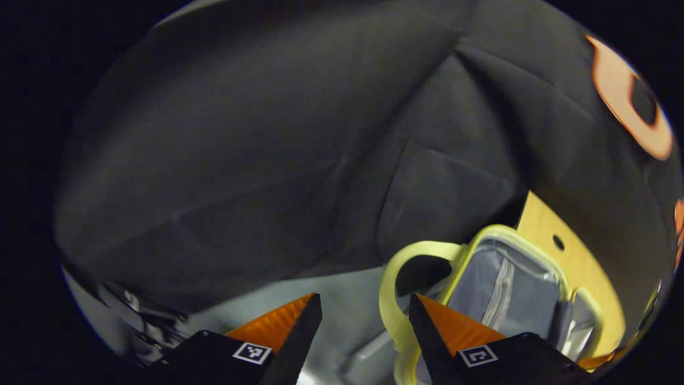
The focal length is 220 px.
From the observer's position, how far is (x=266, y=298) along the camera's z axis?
0.66 meters

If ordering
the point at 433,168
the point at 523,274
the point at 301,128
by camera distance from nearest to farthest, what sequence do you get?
the point at 523,274
the point at 301,128
the point at 433,168

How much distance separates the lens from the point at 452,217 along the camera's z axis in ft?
1.93

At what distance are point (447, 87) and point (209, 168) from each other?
1.756 feet

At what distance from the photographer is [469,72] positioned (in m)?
0.36

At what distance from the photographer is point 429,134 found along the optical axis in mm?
498

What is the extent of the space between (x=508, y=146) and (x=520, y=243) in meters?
0.38

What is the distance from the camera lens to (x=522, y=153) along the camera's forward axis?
391 millimetres

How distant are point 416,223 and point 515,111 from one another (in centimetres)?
50.1

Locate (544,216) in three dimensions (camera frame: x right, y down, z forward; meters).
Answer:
(0.518, 0.055, 0.358)

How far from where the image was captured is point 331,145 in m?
0.43

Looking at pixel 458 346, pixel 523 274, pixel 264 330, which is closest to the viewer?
pixel 458 346

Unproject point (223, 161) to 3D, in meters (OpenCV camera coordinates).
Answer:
(-0.201, -0.063, 0.318)

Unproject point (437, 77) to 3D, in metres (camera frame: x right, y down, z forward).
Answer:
(0.214, -0.322, 0.406)

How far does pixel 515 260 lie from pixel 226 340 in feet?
1.02

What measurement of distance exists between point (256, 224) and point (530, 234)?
60.9cm

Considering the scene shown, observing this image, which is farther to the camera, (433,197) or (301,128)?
(433,197)

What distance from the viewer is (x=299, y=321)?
0.342ft

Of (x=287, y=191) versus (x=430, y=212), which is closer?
(x=287, y=191)

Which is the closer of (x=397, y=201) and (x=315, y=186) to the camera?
(x=315, y=186)

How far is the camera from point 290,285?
721 mm

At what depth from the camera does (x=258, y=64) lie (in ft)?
0.82

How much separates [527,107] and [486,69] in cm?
13.8
